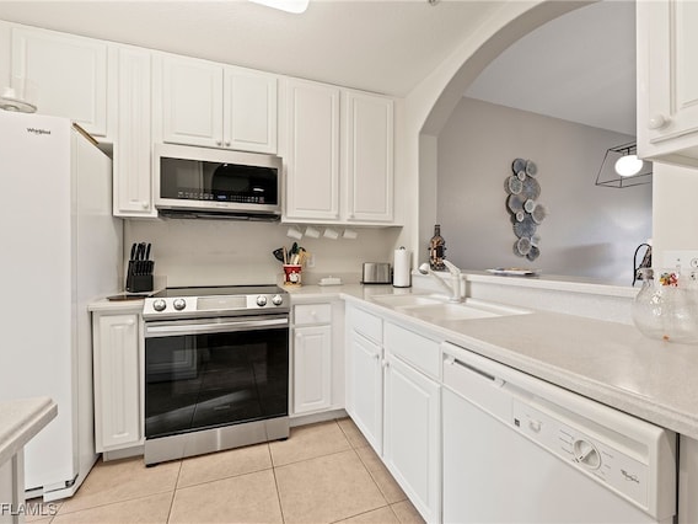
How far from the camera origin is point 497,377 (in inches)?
35.8

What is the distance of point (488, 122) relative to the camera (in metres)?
3.23

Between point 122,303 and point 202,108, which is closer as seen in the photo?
point 122,303

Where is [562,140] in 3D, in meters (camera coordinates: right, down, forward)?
(2.37, -1.34, 3.58)

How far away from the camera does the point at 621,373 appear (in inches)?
27.6

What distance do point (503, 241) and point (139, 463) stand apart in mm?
3318

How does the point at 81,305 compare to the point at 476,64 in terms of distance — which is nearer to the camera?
the point at 81,305

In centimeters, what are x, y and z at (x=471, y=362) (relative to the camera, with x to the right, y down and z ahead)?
(38, 31, 102)

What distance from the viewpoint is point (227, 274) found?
8.57 feet

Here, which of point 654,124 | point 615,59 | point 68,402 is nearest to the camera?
point 654,124

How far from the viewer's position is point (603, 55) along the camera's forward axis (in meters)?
2.43

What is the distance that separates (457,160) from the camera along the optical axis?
10.2 feet

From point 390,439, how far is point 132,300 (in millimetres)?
1582

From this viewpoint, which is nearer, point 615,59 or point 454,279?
point 454,279

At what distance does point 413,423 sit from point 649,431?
95 centimetres

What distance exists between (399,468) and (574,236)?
3.42 metres

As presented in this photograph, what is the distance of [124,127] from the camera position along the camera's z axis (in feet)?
6.97

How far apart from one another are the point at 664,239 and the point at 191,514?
216cm

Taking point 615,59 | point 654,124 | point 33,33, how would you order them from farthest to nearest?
1. point 615,59
2. point 33,33
3. point 654,124

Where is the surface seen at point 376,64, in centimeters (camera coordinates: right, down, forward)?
(20, -136, 230)

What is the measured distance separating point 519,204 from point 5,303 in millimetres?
3803

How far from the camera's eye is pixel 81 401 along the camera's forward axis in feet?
5.71

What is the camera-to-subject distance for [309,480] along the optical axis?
1730 millimetres
